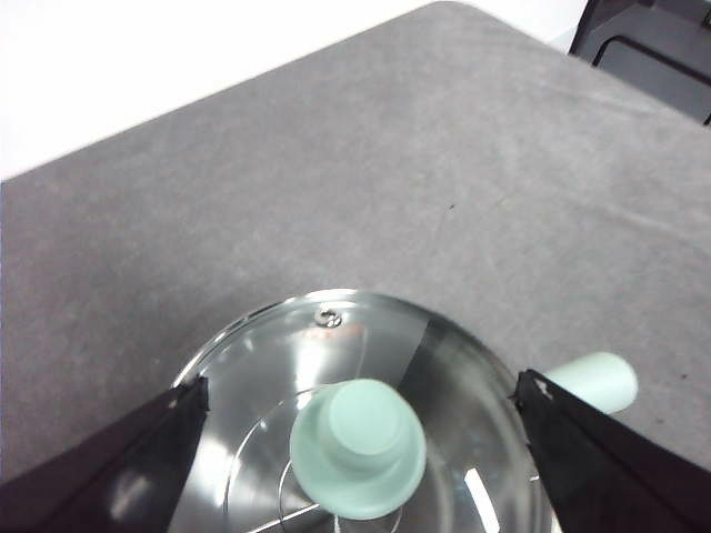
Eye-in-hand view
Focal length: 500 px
**So which is further, the mint-green knob at [358, 448] or point [488, 260]?**
Point [488, 260].

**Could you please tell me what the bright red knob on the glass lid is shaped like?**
The knob is mint green, not red, and it's round.

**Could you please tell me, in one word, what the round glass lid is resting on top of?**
Pot

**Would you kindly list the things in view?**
A pot with a glass lid, a mint-green knob and a mint-green handle sits on a grey tabletop between two dark gripper fingers, with part of a dark object in the top right corner.

